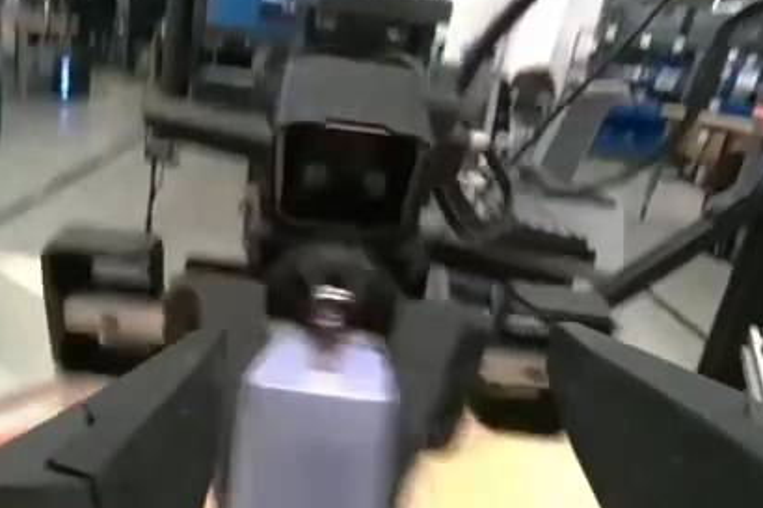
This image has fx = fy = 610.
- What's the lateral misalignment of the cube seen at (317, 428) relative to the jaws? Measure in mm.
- 13 mm left
